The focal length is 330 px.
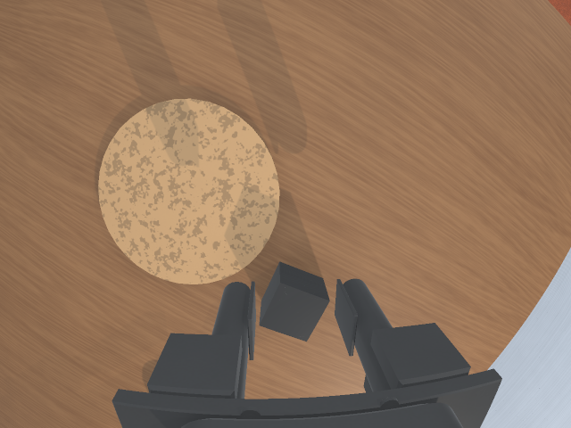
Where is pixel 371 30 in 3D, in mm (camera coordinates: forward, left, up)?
(158, -48, 98)

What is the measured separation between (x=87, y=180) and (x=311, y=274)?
144 millimetres

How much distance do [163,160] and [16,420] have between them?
0.35m

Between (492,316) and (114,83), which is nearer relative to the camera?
(114,83)

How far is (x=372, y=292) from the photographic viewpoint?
0.638ft

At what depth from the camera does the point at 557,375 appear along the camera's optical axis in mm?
371

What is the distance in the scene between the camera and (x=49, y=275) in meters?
0.19

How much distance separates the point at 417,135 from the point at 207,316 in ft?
0.53

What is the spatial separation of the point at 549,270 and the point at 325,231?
183 millimetres

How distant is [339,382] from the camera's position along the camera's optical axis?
212 mm

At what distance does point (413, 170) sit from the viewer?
0.581 feet

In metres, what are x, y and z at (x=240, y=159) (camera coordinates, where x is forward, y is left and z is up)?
(0.169, 0.023, 0.028)

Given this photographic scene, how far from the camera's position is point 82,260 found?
0.18m

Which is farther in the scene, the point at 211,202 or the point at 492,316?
the point at 492,316

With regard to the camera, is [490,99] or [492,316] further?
[492,316]

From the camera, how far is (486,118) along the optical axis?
170 mm

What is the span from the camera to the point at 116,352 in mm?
203
